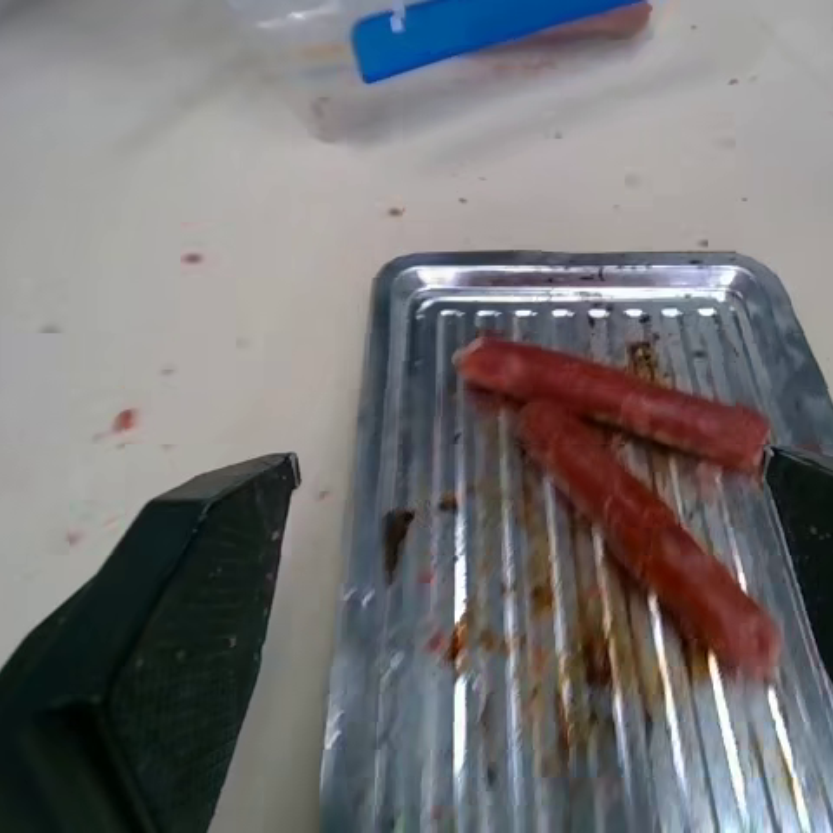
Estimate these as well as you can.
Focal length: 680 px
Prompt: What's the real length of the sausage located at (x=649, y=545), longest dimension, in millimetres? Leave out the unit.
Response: 98

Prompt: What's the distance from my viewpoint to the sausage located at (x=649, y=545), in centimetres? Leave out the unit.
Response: 17.9

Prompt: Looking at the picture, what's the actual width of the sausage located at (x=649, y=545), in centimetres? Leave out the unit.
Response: 1.9

